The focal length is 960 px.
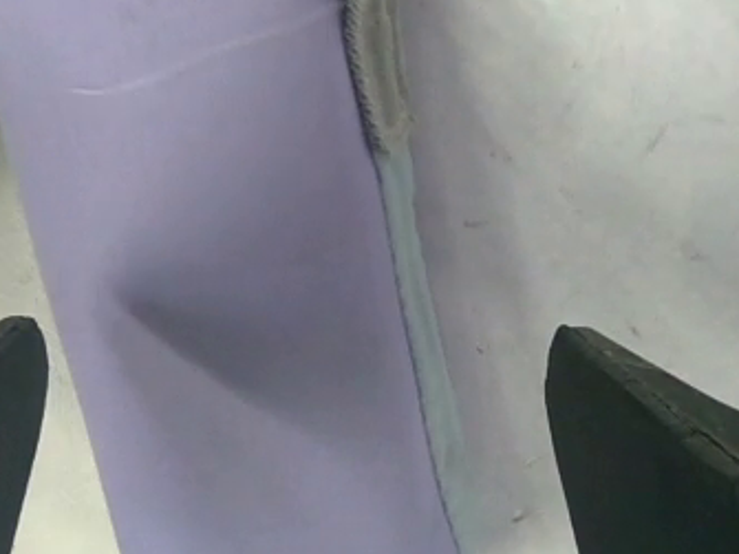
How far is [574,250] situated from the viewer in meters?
0.190

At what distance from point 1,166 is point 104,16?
10.5 centimetres

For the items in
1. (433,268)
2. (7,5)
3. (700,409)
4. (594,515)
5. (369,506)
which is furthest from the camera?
(433,268)

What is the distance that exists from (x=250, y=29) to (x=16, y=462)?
0.072 m

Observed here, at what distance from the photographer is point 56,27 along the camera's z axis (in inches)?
5.90

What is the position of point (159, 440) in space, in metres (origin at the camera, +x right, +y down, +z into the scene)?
(-0.038, 0.030, 0.175)

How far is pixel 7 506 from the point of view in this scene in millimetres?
131

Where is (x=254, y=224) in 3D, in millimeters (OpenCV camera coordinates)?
(-19, -9, 157)

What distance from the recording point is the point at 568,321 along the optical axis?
0.198 metres

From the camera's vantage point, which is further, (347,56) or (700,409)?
(347,56)

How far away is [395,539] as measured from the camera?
17.7 centimetres

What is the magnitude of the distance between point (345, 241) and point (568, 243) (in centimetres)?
5.4

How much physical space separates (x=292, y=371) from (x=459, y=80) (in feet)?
0.212

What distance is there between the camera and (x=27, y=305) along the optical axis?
0.841ft

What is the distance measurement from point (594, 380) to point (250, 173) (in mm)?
63

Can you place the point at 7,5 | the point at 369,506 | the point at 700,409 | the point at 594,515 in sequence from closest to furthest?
the point at 700,409
the point at 594,515
the point at 7,5
the point at 369,506

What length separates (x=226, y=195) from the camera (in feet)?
0.510

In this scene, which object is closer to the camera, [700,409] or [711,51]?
[700,409]

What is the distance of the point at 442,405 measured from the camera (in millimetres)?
204

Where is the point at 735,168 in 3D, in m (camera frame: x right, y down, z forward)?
(0.064, -0.019, 0.172)

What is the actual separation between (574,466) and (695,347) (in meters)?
0.065

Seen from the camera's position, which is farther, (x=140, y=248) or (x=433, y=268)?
(x=433, y=268)

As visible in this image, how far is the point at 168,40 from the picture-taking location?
0.483ft
